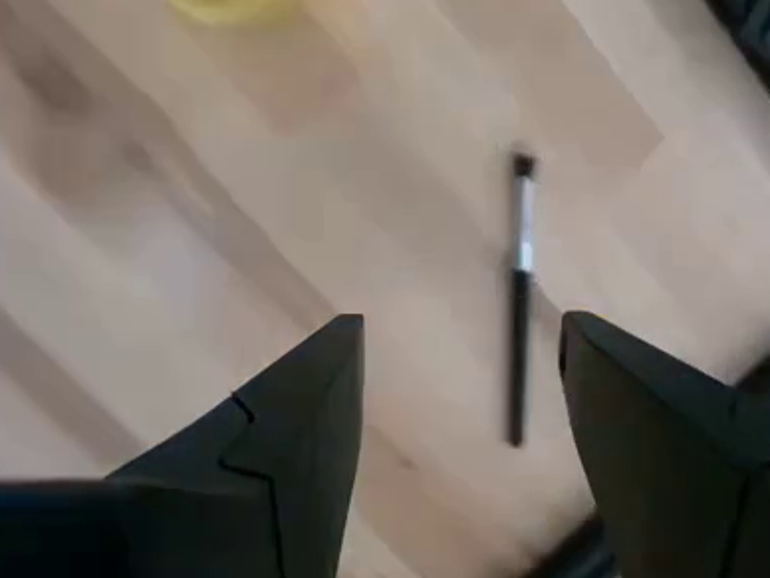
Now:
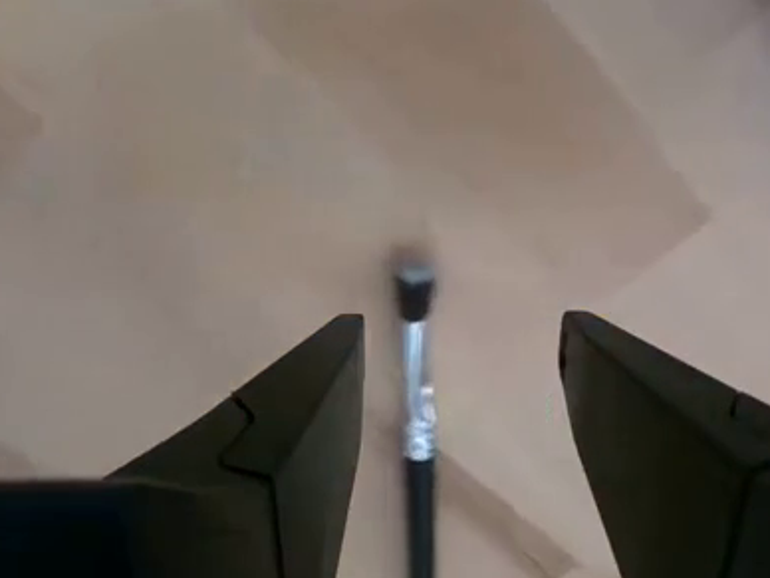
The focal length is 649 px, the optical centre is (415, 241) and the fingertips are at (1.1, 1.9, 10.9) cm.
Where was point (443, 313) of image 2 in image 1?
[538, 179]
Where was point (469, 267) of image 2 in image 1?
[551, 154]
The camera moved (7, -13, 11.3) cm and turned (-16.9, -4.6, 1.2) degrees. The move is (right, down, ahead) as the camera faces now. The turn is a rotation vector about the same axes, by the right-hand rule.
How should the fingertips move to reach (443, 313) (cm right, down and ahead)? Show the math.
Match in image 1: (538, 179)
Lens distortion: small
Corrected for the turn = (538, 179) rotated by (16.9, 4.6, -1.2) degrees = (602, -33)
Parallax in y = -33 - 313 = -346 px
Pixels from centre = -33 - 241 = -274 px
Depth = (focal length * move down - pixels from centre * move ahead) / parallax = (649 * (-13) - (-274) * 11.3) / (-346) = (-8437 - (-3096.2)) / (-346) = -5340.8 / (-346) = 15.4 cm
Right of the camera = (x - centre x) * depth / focal length = (443 - 415) * 15.4 / 649 = 0.7 cm
Down from the camera = (y - centre y) * depth / focal length = (313 - 241) * 15.4 / 649 = 1.7 cm
Offset = (right, down, depth) - fingertips = (0.7, 1.7, 15.4) - (1.1, 1.9, 10.9) = (-0.4, -0.2, 4.5) cm
Is that point where the fingertips would close? no
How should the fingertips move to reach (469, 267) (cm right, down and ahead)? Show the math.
Match in image 1: (551, 154)
Lens distortion: small
Corrected for the turn = (551, 154) rotated by (16.9, 4.6, -1.2) degrees = (618, -64)
Parallax in y = -64 - 267 = -331 px
Pixels from centre = -64 - 241 = -305 px
Depth = (focal length * move down - pixels from centre * move ahead) / parallax = (649 * (-13) - (-305) * 11.3) / (-331) = (-8437 - (-3446.5)) / (-331) = -4990.5 / (-331) = 15.1 cm
Right of the camera = (x - centre x) * depth / focal length = (469 - 415) * 15.1 / 649 = 1.3 cm
Down from the camera = (y - centre y) * depth / focal length = (267 - 241) * 15.1 / 649 = 0.6 cm
Offset = (right, down, depth) - fingertips = (1.3, 0.6, 15.1) - (1.1, 1.9, 10.9) = (0.2, -1.3, 4.2) cm
Is that point where the fingertips would close? no
